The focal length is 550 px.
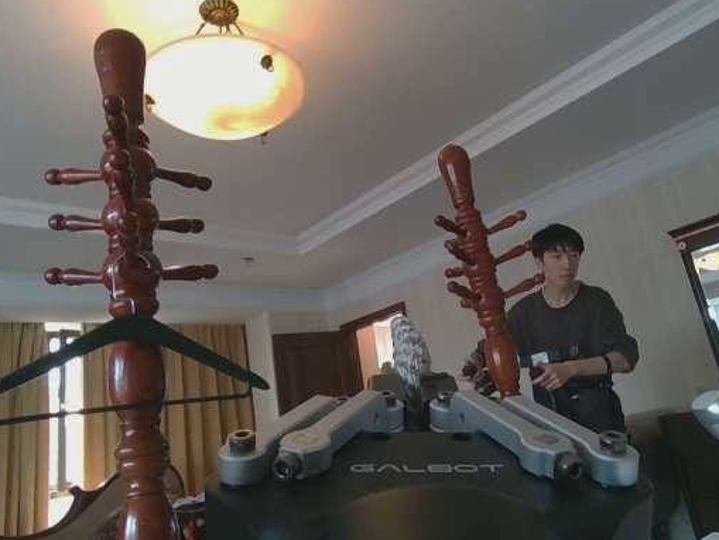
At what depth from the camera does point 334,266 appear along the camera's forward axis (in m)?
5.077

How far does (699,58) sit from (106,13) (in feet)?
8.705

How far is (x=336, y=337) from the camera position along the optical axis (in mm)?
5582

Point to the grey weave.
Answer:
[411, 354]

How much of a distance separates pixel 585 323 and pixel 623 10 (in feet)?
4.680

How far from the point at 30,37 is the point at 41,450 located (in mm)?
3527

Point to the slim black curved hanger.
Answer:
(136,330)

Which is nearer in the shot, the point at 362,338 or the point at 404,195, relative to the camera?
the point at 404,195

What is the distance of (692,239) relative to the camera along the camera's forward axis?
3.166 meters

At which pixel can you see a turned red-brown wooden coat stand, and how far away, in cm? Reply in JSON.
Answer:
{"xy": [134, 282], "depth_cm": 86.1}

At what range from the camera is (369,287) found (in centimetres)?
543.6

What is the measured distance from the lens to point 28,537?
146.28 inches

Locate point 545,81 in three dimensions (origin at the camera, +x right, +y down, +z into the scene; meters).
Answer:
(0.986, -0.998, 2.858)

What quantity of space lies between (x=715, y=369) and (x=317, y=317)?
3.655m

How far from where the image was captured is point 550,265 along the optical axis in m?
2.134

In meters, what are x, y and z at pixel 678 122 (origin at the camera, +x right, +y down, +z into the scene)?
(1.925, -0.891, 3.222)

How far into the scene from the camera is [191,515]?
3.020m

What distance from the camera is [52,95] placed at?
242.8 centimetres

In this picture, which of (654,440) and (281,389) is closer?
(654,440)
